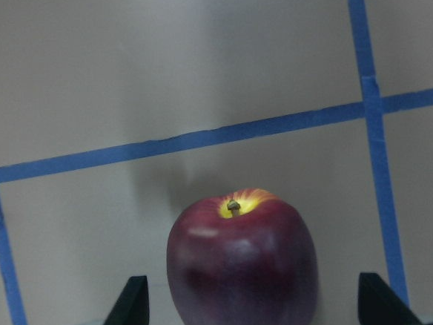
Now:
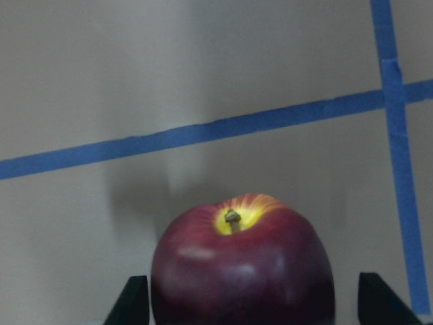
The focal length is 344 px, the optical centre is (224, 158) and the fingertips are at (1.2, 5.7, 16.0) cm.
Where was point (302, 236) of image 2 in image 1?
[290, 219]
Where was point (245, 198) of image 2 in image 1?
[244, 192]
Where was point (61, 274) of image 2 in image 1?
[89, 258]
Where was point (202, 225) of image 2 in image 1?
[208, 211]
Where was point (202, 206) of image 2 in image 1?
[209, 198]
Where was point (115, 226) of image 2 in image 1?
[137, 216]
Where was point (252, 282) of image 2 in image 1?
[248, 252]
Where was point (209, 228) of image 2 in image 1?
[214, 213]
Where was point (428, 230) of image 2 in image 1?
[404, 223]
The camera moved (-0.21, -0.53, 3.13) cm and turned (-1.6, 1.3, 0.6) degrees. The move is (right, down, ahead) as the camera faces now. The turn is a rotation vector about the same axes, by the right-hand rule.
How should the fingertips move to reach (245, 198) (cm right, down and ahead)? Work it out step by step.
In image 1: (244, 192)
Lens distortion: small
Corrected for the turn = (244, 192) rotated by (1.6, -1.3, -0.6) degrees = (236, 182)
Disparity in y = 182 - 198 = -16 px
Pixels from centre = 182 - 158 = 24 px
Depth = (focal length * move down - pixels from centre * move ahead) / disparity = (344 * (-0.53) - 24 * 3.13) / (-16) = (-182.32 - 75.12) / (-16) = -257.44 / (-16) = 16.1 cm
Right of the camera = (x - centre x) * depth / focal length = (245 - 224) * 16.1 / 344 = 1.0 cm
Down from the camera = (y - centre y) * depth / focal length = (198 - 158) * 16.1 / 344 = 1.9 cm
Offset = (right, down, depth) - fingertips = (1.0, 1.9, 16.1) - (1.2, 5.7, 16.0) = (-0.2, -3.8, 0.1) cm
Would closing now pinch that exact spot? no
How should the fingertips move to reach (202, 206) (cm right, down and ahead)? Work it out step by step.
In image 1: (209, 198)
Lens distortion: small
Corrected for the turn = (209, 198) rotated by (1.6, -1.3, -0.6) degrees = (202, 189)
Disparity in y = 189 - 206 = -17 px
Pixels from centre = 189 - 158 = 31 px
Depth = (focal length * move down - pixels from centre * move ahead) / disparity = (344 * (-0.53) - 31 * 3.13) / (-17) = (-182.32 - 97.03) / (-17) = -279.35 / (-17) = 16.4 cm
Right of the camera = (x - centre x) * depth / focal length = (202 - 224) * 16.4 / 344 = -1.0 cm
Down from the camera = (y - centre y) * depth / focal length = (206 - 158) * 16.4 / 344 = 2.3 cm
Offset = (right, down, depth) - fingertips = (-1.0, 2.3, 16.4) - (1.2, 5.7, 16.0) = (-2.2, -3.4, 0.4) cm
Would closing now pinch that exact spot? no
